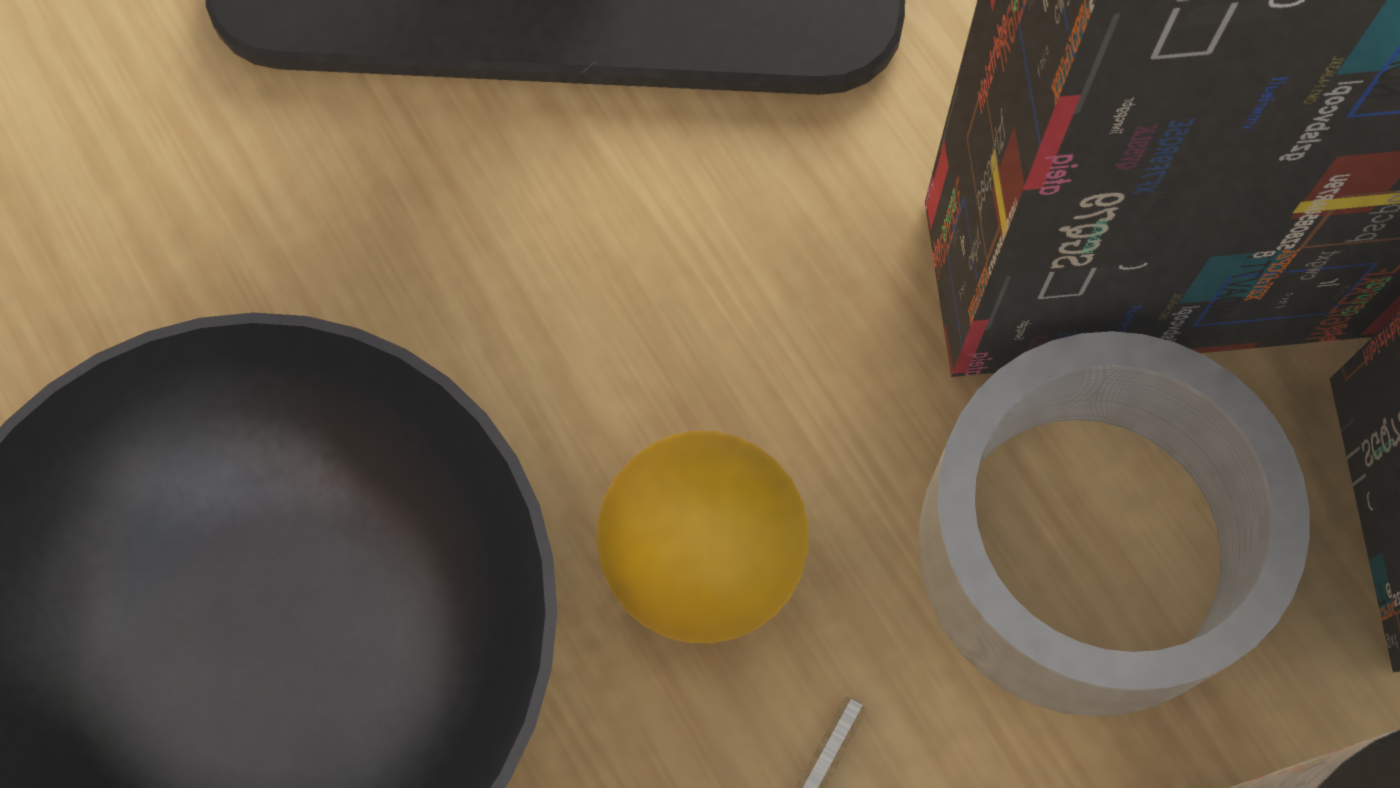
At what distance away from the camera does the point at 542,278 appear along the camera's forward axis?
1.671ft

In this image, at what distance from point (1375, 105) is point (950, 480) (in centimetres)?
14.1

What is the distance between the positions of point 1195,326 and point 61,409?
31.1 centimetres

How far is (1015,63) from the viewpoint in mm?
372

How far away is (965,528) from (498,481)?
12.3 centimetres

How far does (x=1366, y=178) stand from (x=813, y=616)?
0.186 meters

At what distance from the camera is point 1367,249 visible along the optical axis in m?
0.431

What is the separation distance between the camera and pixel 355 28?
0.526m

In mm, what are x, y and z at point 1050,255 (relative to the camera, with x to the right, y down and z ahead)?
(86, -34, 414)

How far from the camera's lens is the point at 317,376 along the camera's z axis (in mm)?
467

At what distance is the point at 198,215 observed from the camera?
51.7cm

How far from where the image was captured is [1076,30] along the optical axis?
1.041 ft

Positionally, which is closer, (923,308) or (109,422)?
(109,422)

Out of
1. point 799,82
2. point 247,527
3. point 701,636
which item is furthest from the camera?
point 799,82

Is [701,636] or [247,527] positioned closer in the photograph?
[701,636]

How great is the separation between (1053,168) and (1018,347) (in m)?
0.117

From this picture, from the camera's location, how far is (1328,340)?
498mm

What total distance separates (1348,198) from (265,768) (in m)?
0.314

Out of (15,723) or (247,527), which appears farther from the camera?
(247,527)

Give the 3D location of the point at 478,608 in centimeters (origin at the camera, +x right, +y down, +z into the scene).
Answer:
(-6.0, 5.8, 46.2)

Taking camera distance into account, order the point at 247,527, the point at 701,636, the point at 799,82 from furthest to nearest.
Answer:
the point at 799,82, the point at 247,527, the point at 701,636

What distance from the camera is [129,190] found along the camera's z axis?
0.520 meters

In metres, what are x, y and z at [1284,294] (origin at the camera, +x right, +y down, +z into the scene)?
(0.157, -0.027, 0.457)
